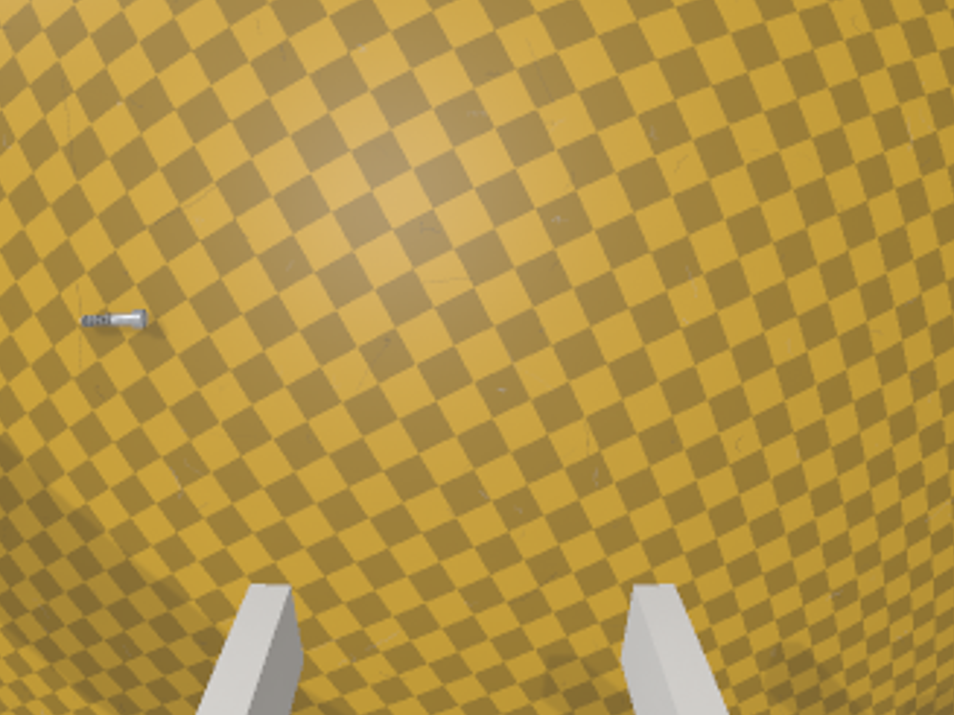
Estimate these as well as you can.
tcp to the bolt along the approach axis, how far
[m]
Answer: 0.050
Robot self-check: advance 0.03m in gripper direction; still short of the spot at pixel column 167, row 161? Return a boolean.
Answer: true
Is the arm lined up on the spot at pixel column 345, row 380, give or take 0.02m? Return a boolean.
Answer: false
